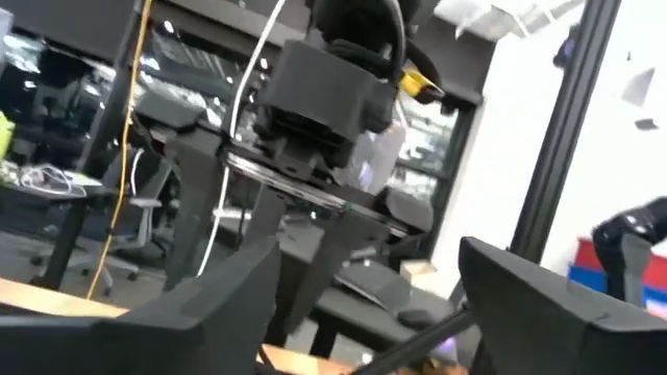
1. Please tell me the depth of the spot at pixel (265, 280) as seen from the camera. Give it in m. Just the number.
0.09
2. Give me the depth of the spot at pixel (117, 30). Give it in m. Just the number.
2.71
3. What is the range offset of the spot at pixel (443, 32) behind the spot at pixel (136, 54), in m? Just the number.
0.61
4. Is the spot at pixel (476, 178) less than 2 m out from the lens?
No
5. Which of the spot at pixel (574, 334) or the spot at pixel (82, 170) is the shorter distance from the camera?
spot at pixel (574, 334)
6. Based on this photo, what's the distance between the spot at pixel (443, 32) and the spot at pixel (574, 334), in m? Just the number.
3.77
